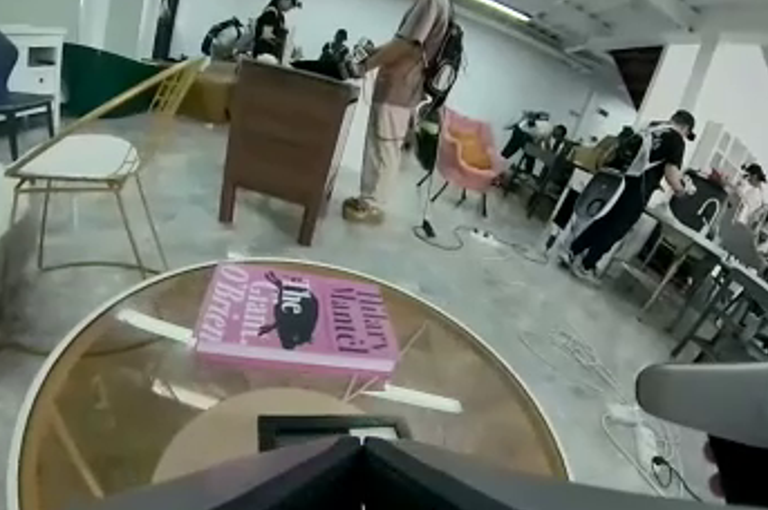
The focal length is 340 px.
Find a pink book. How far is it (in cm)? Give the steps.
Position in the image: (285, 320)
Opposite edges: (202, 310), (389, 328)
Size in pixels = sqrt((389 - 202)**2 + (328 - 310)**2) = 188 px
True size ~ 23.2 cm
Depth = focal length * true size / size in pixels = 340 * 23.2 / 188 = 42.0 cm
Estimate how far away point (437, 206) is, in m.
2.866
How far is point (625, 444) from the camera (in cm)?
104.0
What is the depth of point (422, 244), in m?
2.031
